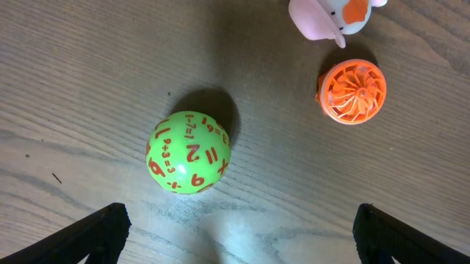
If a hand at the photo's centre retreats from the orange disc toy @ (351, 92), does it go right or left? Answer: left
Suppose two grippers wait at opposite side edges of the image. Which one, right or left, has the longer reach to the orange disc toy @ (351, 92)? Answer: left
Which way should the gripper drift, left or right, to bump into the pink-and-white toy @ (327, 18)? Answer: right
